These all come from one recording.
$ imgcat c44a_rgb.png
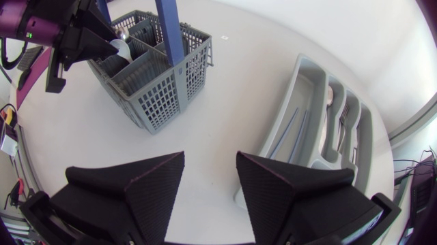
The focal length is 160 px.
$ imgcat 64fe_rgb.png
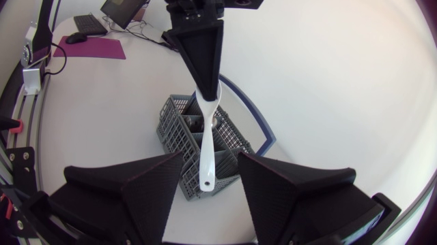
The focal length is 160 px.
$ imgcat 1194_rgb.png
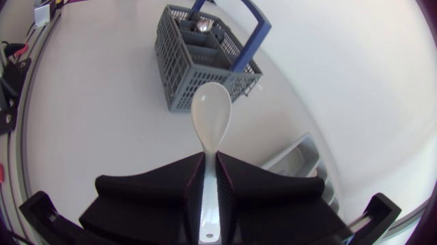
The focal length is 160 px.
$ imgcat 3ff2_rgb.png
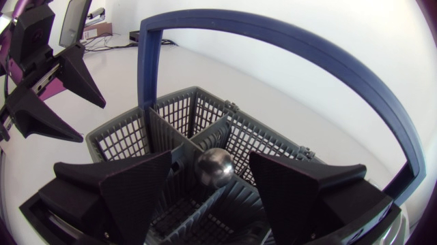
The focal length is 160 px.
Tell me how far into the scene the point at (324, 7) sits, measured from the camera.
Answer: About 30.9 centimetres.
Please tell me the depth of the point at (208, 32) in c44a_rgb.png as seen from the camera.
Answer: About 41.3 centimetres.
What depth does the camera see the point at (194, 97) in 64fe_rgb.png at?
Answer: About 38.4 centimetres.
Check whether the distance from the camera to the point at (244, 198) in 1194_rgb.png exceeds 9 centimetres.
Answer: No.
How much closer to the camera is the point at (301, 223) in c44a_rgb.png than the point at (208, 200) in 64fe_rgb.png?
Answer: 28.0 centimetres.
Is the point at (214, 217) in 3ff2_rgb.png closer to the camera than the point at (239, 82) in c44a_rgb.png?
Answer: Yes.
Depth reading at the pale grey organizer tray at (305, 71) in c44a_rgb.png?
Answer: About 33.7 centimetres.
